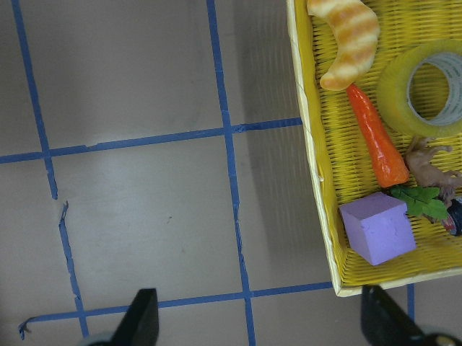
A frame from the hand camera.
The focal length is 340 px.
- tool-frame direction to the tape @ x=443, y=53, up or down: up
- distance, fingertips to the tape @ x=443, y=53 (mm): 363
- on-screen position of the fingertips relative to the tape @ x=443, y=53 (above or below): below
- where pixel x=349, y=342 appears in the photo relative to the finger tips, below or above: below
